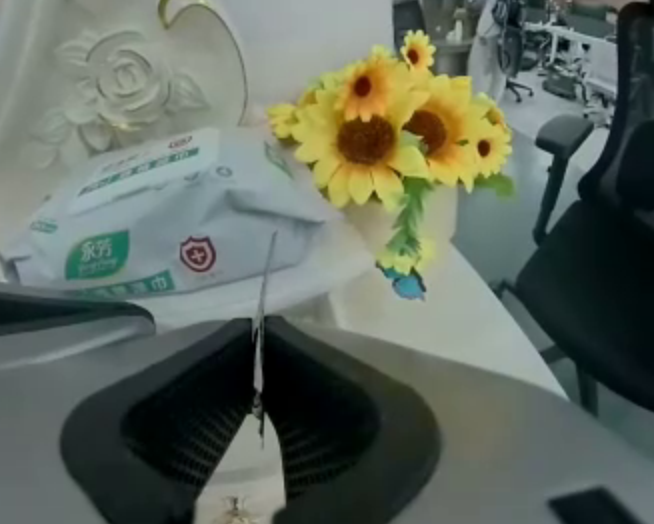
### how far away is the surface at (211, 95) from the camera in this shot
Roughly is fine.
18 centimetres

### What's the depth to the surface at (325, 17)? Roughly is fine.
20 centimetres

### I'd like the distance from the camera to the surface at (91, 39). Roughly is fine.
12 centimetres

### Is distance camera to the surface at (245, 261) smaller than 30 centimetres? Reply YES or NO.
YES

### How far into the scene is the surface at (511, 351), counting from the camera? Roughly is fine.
23 centimetres

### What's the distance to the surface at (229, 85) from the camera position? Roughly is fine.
18 centimetres

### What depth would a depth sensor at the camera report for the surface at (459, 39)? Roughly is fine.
266 centimetres

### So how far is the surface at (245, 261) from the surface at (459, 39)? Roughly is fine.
375 centimetres

